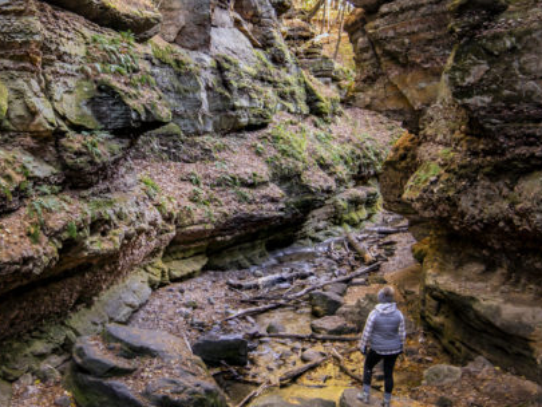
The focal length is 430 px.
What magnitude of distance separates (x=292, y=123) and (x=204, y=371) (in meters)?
15.0

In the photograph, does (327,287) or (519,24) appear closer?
(519,24)

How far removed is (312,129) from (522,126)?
14.9m

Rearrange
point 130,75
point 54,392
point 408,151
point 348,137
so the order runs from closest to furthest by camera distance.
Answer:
point 54,392 < point 130,75 < point 408,151 < point 348,137

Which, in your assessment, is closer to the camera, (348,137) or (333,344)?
(333,344)

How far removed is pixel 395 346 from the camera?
6.87 metres

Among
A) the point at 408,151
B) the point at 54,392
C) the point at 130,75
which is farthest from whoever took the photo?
the point at 408,151

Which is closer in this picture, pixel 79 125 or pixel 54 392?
pixel 54 392

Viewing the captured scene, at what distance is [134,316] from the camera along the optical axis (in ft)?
34.2

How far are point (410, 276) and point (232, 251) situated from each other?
593 centimetres

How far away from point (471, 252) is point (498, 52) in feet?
13.5

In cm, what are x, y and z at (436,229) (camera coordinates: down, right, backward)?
(57, 394, -1107)

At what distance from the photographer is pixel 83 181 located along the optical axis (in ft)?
29.7

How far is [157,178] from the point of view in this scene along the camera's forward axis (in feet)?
41.7

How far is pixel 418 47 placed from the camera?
1185 centimetres

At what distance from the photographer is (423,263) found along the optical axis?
457 inches

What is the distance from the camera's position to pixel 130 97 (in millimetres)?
10094

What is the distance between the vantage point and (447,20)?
11149mm

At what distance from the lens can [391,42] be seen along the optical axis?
12.2m

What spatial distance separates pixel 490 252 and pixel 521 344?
2098 mm

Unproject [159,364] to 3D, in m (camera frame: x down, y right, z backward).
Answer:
(2.83, -2.01, -7.72)

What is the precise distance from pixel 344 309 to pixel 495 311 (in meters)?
4.47

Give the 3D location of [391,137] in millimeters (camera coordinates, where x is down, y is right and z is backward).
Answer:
(-4377, 7569, -28379)
